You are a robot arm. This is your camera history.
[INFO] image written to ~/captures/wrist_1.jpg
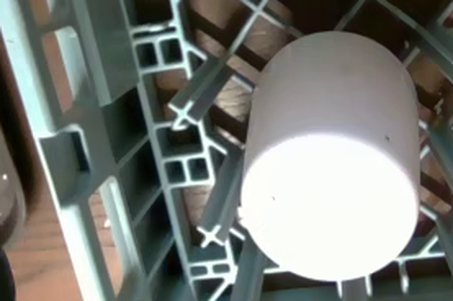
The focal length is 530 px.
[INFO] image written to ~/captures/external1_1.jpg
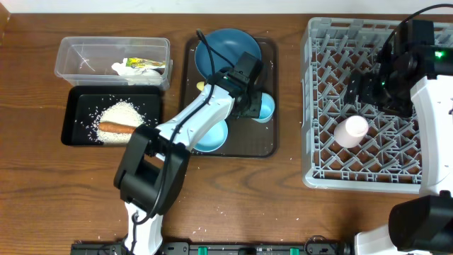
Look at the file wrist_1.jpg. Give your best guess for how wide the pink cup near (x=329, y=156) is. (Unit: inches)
approximately 2.2 in
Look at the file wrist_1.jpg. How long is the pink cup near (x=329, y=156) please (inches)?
approximately 3.7 in
